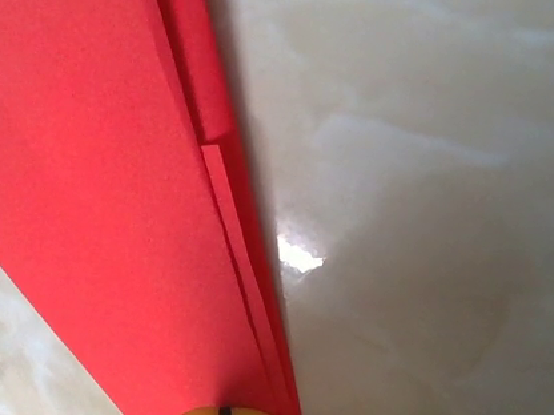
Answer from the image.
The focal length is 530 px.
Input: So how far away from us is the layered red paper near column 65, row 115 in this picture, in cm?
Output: 8.7
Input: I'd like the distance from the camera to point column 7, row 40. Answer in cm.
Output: 9.0
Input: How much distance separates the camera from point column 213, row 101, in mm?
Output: 72
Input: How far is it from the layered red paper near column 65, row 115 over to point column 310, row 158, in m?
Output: 0.045
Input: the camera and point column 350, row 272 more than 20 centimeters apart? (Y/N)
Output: N.
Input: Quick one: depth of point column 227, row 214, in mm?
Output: 75
